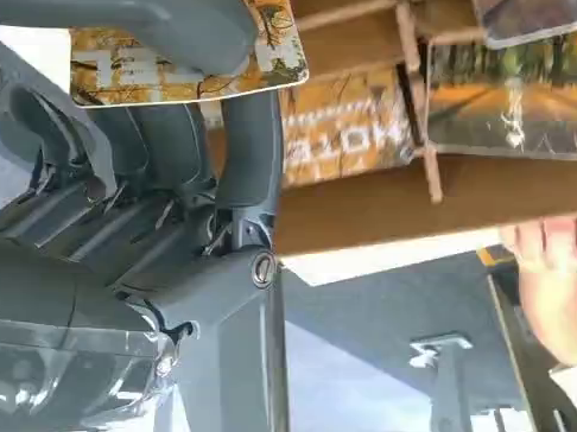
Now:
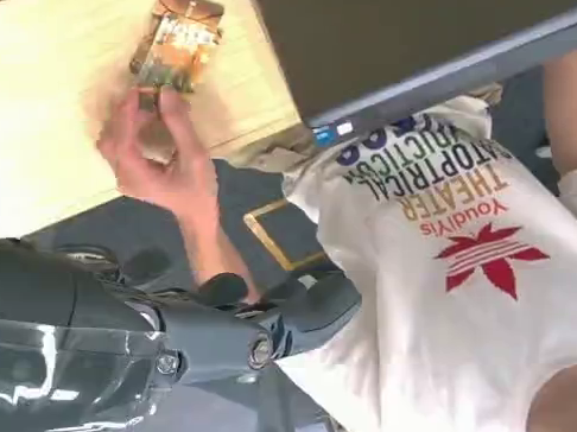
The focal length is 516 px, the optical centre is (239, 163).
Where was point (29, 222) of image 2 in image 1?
[351, 270]
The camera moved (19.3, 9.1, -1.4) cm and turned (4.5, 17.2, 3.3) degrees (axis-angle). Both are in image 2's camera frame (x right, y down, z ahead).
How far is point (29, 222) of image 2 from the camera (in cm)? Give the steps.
Same point in image 1: (351, 270)
Lens distortion: small
With the camera's turn undone = (351, 270) rotated by (-4.5, -17.2, -3.3) degrees = (202, 308)
Parallax in x = 202 - 29 = 173 px
Pixels from centre = 202 - 239 = -37 px
Depth = (focal length · move right - pixels from centre · move ahead) / parallax = (516 · 19.3 - (-37) · (-1.4)) / 173 = (9958.8 - 51.8) / 173 = 9907 / 173 = 57.3 cm
